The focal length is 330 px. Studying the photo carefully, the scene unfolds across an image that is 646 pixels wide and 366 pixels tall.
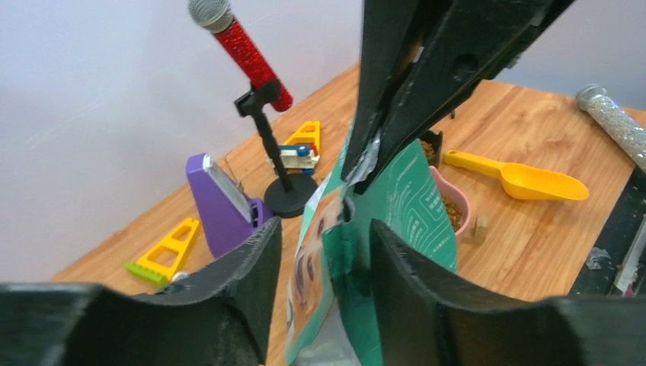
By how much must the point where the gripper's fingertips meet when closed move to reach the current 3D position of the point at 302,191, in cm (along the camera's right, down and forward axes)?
(-5.0, -0.8, 48.7)

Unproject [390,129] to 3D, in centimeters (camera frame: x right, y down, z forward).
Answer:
(2.5, -2.3, 13.3)

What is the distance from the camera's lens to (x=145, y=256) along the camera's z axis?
0.601 metres

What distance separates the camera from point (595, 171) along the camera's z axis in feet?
1.792

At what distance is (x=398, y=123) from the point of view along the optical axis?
12.9 centimetres

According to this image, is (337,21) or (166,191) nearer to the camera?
(166,191)

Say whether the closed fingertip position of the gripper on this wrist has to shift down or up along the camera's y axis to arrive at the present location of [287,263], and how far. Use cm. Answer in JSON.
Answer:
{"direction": "down", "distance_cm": 11.0}

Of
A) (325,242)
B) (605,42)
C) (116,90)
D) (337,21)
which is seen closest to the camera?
(325,242)

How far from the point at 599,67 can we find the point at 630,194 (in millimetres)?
310

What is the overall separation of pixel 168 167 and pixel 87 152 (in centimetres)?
15.2

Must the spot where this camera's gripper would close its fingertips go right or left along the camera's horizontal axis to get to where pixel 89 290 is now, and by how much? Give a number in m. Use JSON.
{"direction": "left", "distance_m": 0.024}

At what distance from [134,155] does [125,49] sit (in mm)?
197

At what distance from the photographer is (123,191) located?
2.189ft

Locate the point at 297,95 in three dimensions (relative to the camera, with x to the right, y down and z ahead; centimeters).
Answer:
(-8.5, -24.4, 88.9)

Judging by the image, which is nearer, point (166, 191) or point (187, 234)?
point (187, 234)

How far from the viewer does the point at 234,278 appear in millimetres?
81

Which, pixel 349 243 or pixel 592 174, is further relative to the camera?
pixel 592 174

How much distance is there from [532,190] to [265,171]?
19.88 inches

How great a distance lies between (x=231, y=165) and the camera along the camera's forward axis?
2.511 ft

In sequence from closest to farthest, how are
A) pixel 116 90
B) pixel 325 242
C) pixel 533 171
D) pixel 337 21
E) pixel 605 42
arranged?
pixel 325 242 → pixel 533 171 → pixel 116 90 → pixel 605 42 → pixel 337 21

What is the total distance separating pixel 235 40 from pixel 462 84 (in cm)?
40.2

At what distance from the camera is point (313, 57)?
34.50 inches

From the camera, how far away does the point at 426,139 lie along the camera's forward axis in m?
0.631

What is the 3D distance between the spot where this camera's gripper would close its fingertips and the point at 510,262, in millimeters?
423

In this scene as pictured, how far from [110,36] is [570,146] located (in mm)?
833

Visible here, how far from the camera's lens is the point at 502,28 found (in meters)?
0.092

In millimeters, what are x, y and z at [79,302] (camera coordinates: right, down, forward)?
(-25, 12, 33)
